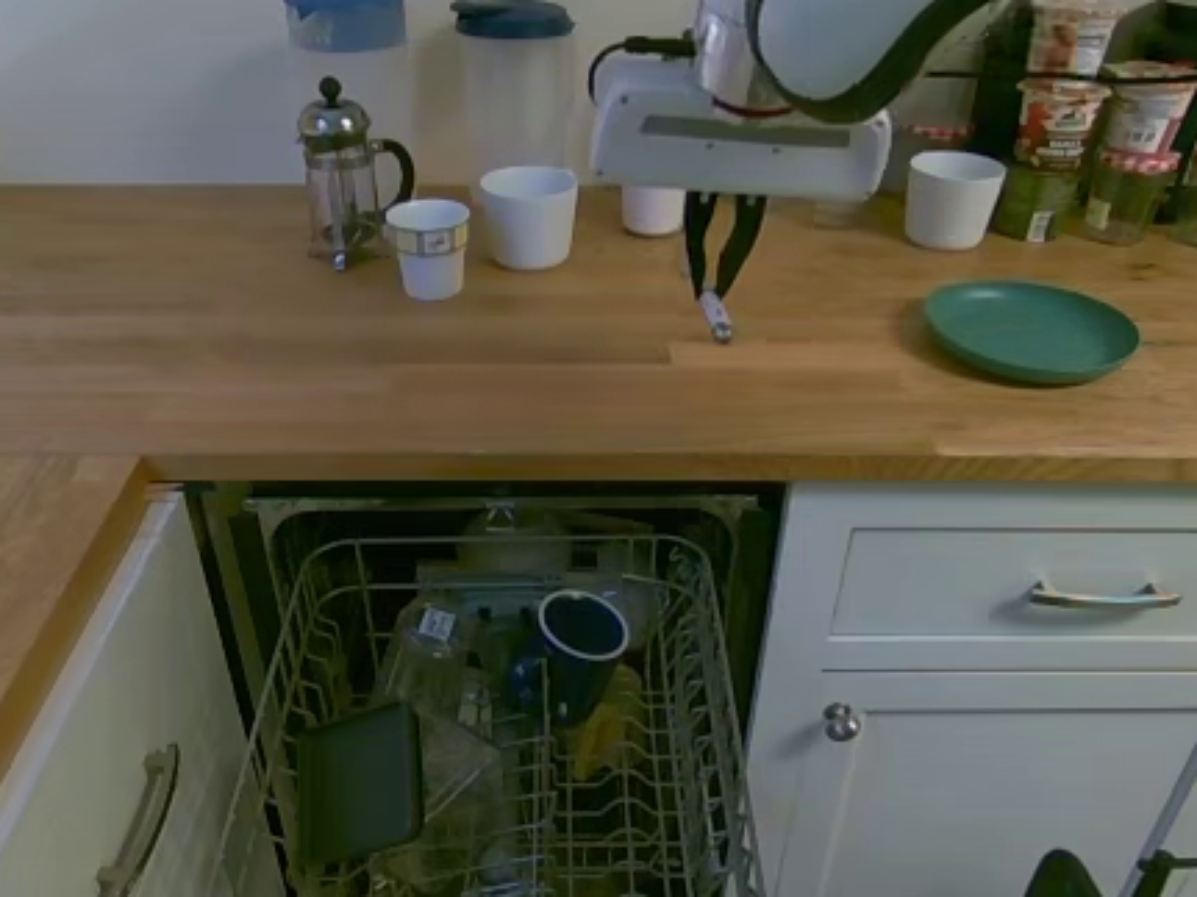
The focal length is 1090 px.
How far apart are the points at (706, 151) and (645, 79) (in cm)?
6.4
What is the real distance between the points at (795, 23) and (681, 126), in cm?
19.7
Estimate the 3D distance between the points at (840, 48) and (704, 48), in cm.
16.9
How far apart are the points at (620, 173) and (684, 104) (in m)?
0.065
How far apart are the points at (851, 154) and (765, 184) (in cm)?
5.9
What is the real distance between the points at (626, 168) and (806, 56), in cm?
22.3
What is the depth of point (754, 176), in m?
0.757
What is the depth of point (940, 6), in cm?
50.6
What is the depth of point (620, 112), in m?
0.723
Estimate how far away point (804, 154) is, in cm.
74.2
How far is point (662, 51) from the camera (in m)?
0.704
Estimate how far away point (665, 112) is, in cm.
72.2
